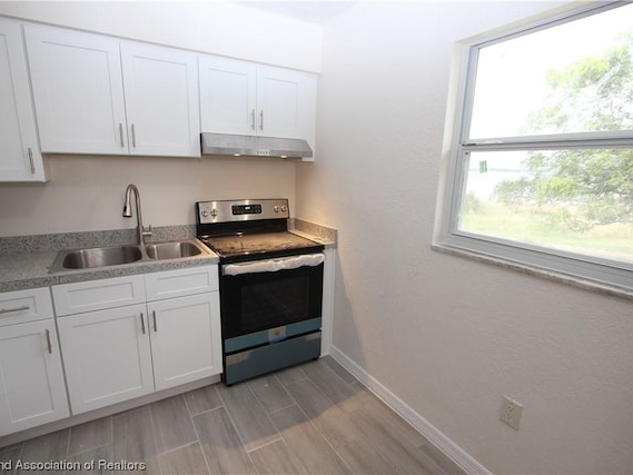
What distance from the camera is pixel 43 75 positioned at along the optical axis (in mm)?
1635

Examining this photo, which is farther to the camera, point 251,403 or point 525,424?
point 251,403

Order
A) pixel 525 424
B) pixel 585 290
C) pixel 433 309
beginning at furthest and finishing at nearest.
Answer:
pixel 433 309 > pixel 525 424 > pixel 585 290

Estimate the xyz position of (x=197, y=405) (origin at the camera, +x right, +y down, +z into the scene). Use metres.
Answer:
(-0.72, 1.01, 1.99)

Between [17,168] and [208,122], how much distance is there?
3.33ft

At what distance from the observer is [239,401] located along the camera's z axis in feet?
6.66

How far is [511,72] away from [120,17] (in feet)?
6.36

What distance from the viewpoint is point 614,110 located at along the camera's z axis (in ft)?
3.70

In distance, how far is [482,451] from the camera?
155 centimetres

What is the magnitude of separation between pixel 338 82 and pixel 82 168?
1723mm

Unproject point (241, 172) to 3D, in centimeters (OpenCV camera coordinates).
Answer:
(-58, -50, 256)

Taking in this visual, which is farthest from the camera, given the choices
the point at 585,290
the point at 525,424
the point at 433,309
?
the point at 433,309

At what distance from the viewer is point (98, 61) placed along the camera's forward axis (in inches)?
68.2

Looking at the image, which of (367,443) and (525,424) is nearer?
(525,424)

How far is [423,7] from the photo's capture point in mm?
1631

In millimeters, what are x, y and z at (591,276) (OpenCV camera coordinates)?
(965, 137, 1188)

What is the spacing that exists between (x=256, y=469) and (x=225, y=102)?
206cm

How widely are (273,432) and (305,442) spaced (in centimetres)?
19

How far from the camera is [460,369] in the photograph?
1623 millimetres

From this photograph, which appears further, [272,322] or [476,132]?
[272,322]

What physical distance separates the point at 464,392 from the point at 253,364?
4.18 feet

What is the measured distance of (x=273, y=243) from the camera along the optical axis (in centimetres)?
228

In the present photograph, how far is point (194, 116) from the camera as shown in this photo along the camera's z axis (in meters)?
2.03
